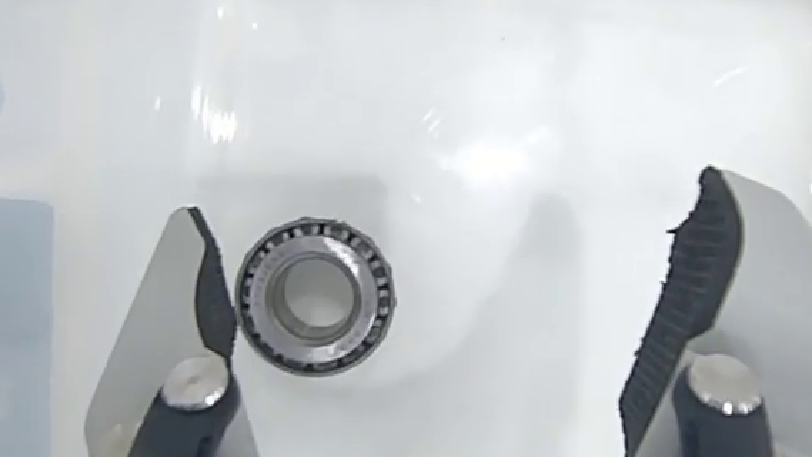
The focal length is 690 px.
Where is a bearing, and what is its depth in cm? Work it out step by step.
Location: (318, 294)
Edge pixels: (315, 220), (315, 376)
Size in the image = 376 - 220 = 156 px
Real size ~ 3.9 cm
Depth = focal length * real size / size in the image = 690 * 3.9 / 156 = 17.2 cm
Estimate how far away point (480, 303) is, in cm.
18.0
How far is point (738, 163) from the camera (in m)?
0.179
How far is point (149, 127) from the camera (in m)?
0.175
